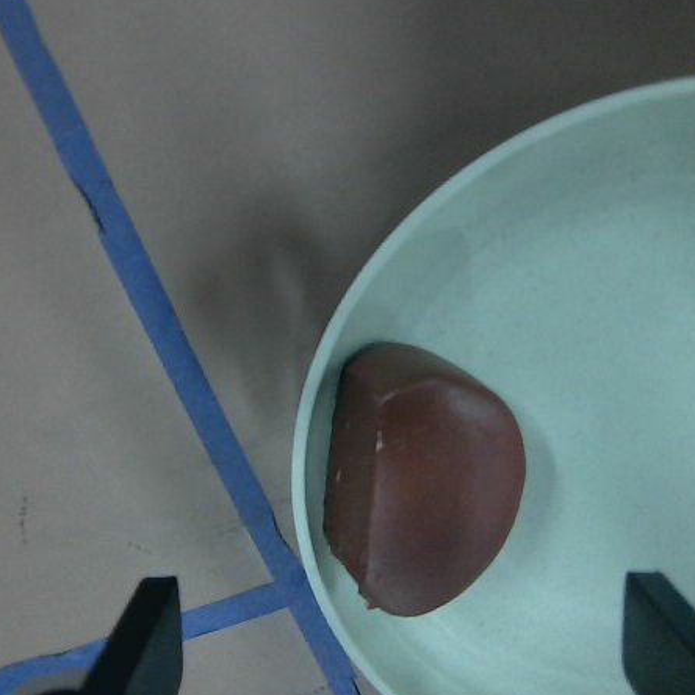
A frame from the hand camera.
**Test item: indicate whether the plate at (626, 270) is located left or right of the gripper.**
right

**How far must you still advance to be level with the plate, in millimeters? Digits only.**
31

